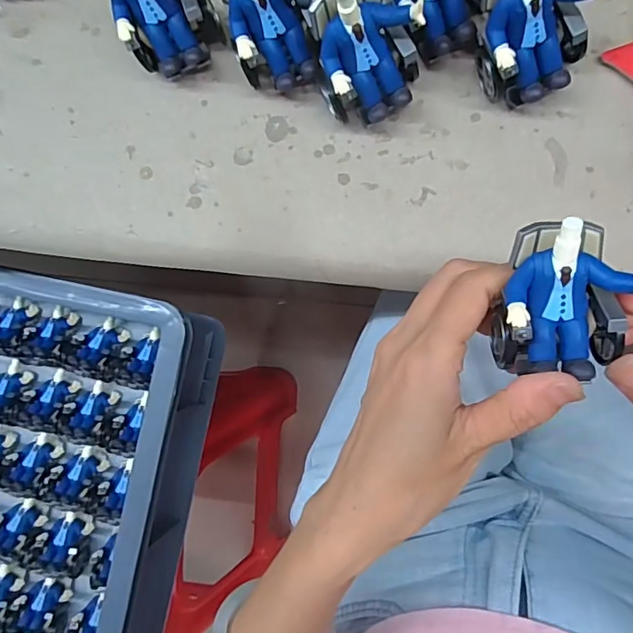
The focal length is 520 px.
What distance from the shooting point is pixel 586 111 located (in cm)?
26.2

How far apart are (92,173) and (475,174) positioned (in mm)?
217

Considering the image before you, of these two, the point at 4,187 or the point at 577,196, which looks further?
the point at 4,187

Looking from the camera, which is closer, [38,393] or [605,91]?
[605,91]

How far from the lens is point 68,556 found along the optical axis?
0.509 m

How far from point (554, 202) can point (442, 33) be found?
102mm

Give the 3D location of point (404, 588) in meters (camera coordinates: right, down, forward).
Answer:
(0.058, 0.178, 0.329)

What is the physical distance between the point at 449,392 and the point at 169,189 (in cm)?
19.7

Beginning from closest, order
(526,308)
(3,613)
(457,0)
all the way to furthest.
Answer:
(526,308) < (457,0) < (3,613)

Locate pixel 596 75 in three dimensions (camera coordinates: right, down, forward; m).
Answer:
(0.145, -0.124, 0.262)

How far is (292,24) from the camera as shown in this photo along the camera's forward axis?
26.2 cm

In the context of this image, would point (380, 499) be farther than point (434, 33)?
No

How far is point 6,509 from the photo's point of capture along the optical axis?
55.7 centimetres

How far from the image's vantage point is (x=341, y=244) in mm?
279

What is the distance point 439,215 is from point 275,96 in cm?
11.5

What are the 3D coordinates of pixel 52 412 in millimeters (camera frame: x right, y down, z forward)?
(-259, 96, 521)

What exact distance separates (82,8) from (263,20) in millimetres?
136

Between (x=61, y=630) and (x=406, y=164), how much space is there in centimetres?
55.0

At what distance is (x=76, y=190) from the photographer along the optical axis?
1.018 feet

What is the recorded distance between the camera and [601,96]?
0.261 m

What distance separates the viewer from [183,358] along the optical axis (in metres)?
0.420

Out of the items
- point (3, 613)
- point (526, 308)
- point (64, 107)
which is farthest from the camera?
point (3, 613)

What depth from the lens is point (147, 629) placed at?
0.508m
